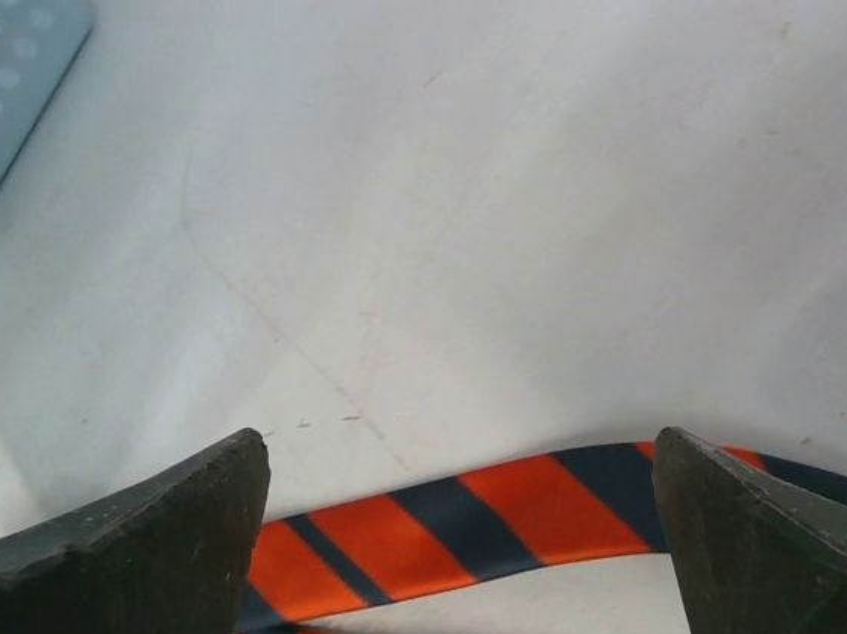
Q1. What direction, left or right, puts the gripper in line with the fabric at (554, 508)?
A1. Right

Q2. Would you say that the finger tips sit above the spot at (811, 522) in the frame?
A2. Yes

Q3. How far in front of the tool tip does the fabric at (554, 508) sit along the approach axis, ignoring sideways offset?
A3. 0.010 m

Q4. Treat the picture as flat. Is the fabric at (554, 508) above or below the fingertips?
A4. Below

